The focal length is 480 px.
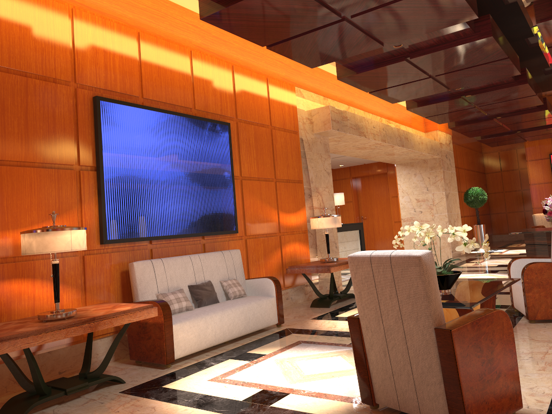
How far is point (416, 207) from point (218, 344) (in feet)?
32.4

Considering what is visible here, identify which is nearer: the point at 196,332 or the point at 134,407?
the point at 134,407

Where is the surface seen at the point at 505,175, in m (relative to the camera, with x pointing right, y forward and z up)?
(8.83, 18.46, 1.22)

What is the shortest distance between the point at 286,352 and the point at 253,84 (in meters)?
3.95

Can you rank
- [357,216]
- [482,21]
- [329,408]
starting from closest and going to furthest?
[329,408], [482,21], [357,216]

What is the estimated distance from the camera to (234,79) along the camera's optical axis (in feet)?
21.5

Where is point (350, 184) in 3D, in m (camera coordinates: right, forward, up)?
(2.49, 16.12, 0.76)

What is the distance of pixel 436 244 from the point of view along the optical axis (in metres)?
13.2

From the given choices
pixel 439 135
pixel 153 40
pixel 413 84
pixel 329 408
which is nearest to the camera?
pixel 329 408

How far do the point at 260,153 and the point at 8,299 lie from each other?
3.84 m

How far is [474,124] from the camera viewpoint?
11.5 meters

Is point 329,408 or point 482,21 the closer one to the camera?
point 329,408

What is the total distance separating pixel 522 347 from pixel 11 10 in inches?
205

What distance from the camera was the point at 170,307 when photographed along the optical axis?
4.66m

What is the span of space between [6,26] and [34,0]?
41 centimetres

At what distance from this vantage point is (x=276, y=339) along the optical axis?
506cm

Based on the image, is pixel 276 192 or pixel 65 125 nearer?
pixel 65 125

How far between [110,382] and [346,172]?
42.7 ft

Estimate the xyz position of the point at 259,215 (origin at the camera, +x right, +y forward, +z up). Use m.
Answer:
(-0.23, 6.72, -0.12)

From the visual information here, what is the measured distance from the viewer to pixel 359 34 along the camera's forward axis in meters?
5.45

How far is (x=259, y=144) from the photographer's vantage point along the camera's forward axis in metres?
6.86

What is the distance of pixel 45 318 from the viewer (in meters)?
3.49

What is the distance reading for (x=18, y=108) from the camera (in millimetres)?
4093
